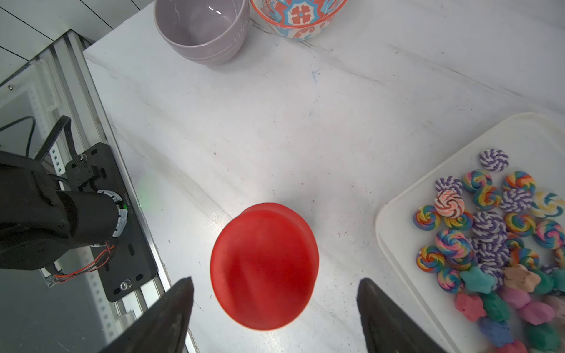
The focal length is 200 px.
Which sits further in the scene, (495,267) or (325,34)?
(325,34)

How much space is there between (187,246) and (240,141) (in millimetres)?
147

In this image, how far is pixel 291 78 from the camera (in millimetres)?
267

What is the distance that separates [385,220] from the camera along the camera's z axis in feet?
0.74

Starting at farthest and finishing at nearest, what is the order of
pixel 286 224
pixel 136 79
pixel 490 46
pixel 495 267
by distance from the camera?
1. pixel 136 79
2. pixel 490 46
3. pixel 495 267
4. pixel 286 224

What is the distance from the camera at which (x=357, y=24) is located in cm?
26.4

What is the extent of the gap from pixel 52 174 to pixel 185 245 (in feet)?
0.79

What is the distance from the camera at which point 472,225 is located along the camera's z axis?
21.1 centimetres

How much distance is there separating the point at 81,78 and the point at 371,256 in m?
0.49

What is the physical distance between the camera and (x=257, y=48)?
0.28 meters

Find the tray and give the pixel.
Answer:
[520,134]

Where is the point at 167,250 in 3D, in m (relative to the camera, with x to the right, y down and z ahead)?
(-0.141, 0.091, 0.262)

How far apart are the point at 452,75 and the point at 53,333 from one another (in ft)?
1.98

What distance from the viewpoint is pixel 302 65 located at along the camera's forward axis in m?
0.27

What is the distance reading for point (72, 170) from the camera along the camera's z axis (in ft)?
0.93

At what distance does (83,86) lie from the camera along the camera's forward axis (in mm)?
317

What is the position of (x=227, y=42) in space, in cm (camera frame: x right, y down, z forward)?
(-5.4, -14.5, 23.0)

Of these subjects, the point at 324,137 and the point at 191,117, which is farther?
the point at 191,117
